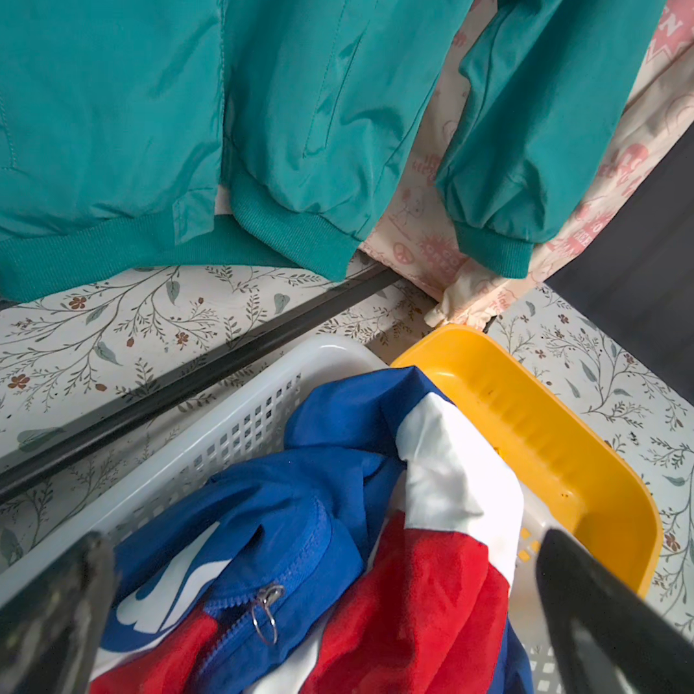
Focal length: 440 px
The gripper lines up with the blue jacket near column 32, row 76 by moving to the left.
toward the blue jacket near column 32, row 76, the camera-relative depth direction for the white perforated plastic basket near column 236, row 432: closer
The blue jacket near column 32, row 76 is placed, relative to the white perforated plastic basket near column 236, row 432, to the left in this shot.
